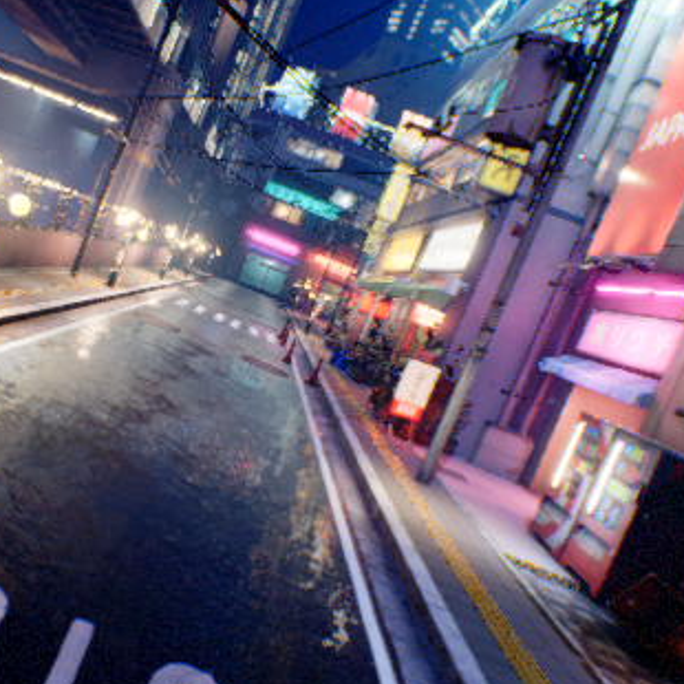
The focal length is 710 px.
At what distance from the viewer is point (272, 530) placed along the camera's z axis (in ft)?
24.8

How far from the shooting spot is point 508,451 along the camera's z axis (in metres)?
16.3

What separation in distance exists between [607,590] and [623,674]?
2196mm

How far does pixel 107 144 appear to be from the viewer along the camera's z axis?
58177 millimetres

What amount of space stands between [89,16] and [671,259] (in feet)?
80.7

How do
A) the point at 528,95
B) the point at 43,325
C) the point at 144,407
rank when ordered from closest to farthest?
the point at 144,407, the point at 528,95, the point at 43,325

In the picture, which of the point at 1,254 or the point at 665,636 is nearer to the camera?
the point at 665,636

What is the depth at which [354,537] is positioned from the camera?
856 centimetres

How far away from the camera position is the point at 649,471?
31.6ft

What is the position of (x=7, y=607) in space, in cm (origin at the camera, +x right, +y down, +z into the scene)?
(-209, 165, 417)

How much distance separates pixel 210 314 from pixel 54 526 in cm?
2197

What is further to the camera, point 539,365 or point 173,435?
point 539,365

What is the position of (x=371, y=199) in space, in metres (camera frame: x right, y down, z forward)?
(2.17, -13.22, 65.84)

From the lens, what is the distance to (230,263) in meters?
65.0

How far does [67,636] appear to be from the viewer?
4.20 m

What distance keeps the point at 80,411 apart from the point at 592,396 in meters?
11.3

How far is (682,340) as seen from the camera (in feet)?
38.8

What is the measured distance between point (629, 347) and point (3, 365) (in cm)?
1091

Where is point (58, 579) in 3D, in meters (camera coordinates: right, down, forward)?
(-2.00, 1.66, 4.74)

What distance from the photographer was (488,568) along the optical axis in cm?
901

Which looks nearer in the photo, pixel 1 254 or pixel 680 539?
pixel 680 539

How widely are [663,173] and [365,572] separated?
9.97 metres

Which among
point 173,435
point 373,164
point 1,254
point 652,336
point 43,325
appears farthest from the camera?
point 373,164
